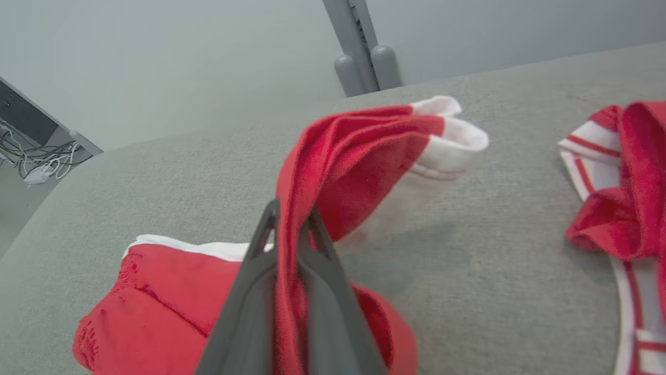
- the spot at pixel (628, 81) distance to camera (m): 0.242
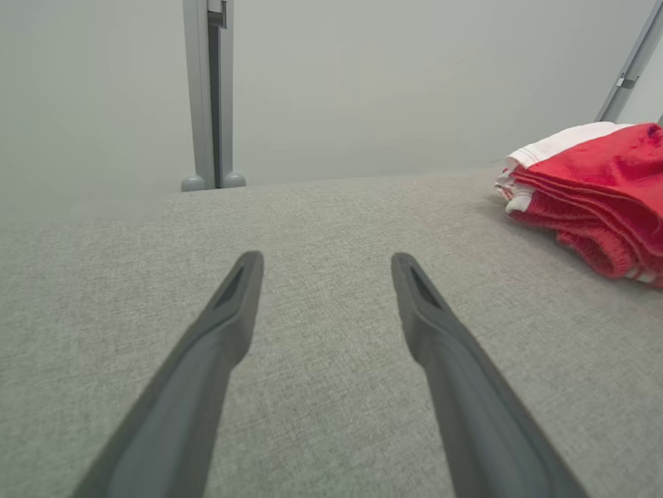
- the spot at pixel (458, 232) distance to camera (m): 0.281
